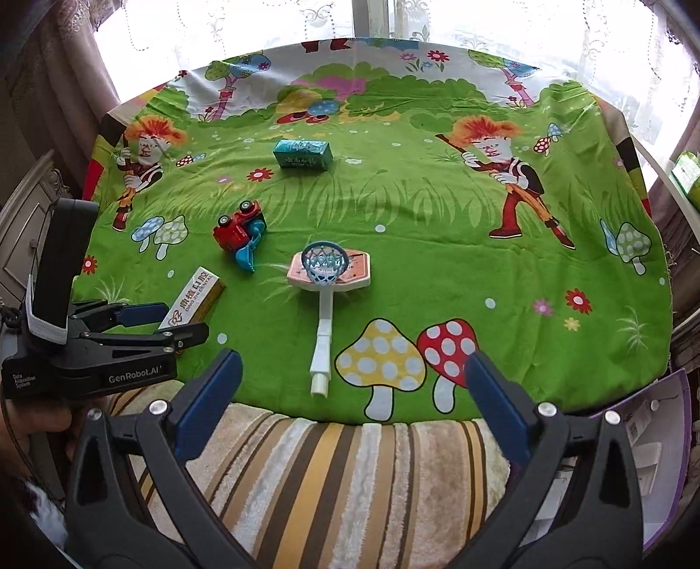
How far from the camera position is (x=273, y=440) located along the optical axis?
12.5 centimetres

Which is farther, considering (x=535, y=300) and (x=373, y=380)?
(x=535, y=300)

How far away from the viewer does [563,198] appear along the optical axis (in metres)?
0.26

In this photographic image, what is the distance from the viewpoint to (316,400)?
174 mm

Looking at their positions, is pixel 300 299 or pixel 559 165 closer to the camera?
pixel 300 299

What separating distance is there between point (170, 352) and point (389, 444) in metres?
0.14

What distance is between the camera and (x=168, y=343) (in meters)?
0.14

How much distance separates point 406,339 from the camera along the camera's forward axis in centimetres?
19.6

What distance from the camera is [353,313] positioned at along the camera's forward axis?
211mm

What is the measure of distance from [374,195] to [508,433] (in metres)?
0.26

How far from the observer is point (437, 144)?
1.136 ft

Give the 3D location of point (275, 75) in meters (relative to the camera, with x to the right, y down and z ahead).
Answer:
(-0.161, -0.404, 0.427)

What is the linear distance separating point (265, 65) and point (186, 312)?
538 mm

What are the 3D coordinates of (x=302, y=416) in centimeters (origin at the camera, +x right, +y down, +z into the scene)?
(-3.7, 10.2, 17.0)

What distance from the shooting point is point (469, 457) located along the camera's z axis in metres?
0.12

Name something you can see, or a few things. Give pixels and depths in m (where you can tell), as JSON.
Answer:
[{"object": "white box", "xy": [192, 298], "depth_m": 0.209}, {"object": "toy basketball hoop", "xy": [328, 267]}, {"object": "purple-edged bin", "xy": [647, 459]}, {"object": "striped plush cover", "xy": [328, 459], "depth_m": 0.114}, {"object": "cabinet", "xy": [26, 228]}]

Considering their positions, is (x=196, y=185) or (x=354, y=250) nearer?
(x=354, y=250)

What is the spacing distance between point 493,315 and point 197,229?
32.3cm
